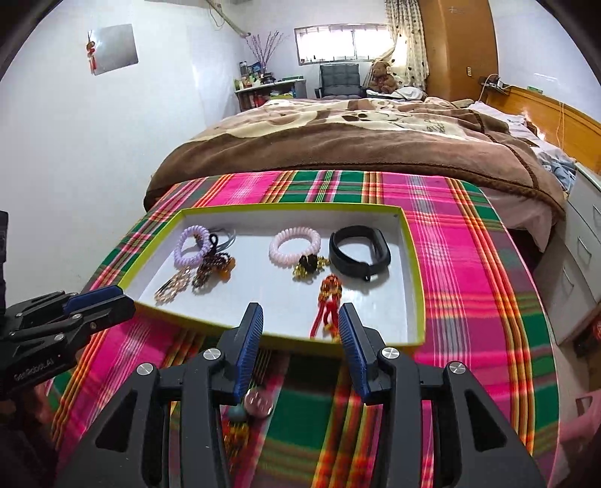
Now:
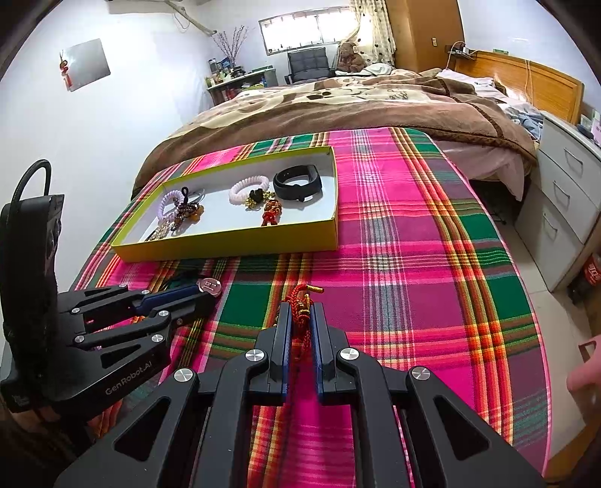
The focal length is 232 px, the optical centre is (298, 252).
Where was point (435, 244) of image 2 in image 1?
[500, 354]
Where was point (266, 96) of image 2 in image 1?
[298, 109]
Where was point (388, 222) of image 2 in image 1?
[461, 326]
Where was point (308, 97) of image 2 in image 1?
[343, 117]
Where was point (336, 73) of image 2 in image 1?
[367, 93]
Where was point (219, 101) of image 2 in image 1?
[246, 106]
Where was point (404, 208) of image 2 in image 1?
[475, 305]
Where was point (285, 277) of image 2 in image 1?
[349, 393]
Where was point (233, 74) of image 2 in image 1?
[262, 79]
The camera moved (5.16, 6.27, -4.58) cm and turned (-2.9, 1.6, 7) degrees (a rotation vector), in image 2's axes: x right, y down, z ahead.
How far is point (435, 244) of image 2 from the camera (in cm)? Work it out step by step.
In image 1: (500, 354)
Lens distortion: too large to triangulate
Depth by eye ~ 17.1 cm
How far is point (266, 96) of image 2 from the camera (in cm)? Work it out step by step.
In image 1: (298, 109)
Lens distortion: too large to triangulate
Depth by eye ~ 115.2 cm
